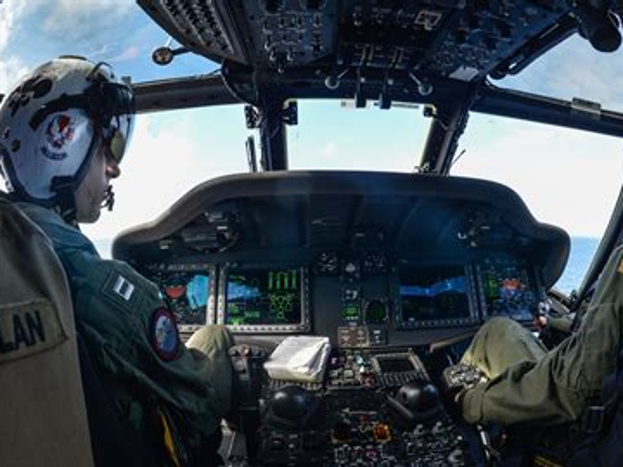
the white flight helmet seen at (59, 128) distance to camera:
1.06 metres
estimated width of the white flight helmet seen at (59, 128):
0.27 metres
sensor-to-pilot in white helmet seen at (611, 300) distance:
1.18 metres
